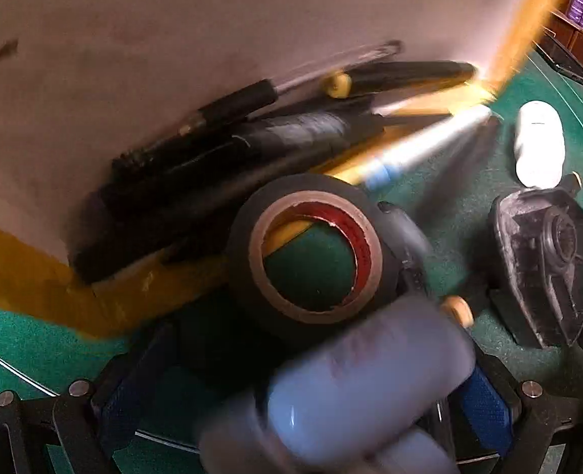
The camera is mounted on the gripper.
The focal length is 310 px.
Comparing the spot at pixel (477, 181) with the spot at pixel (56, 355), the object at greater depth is the spot at pixel (477, 181).
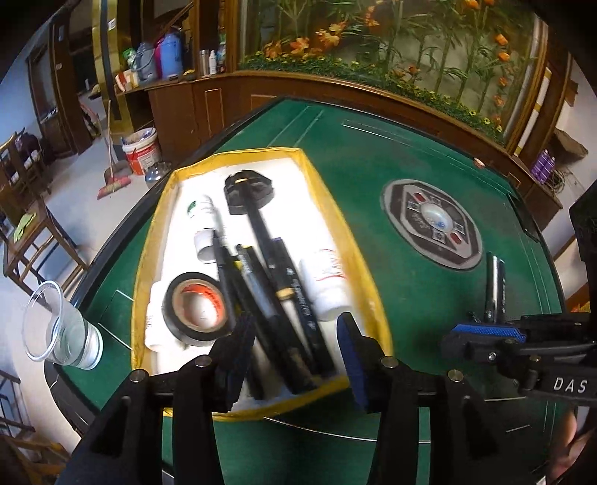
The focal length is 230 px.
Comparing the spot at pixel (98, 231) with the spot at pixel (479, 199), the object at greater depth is the spot at pixel (98, 231).
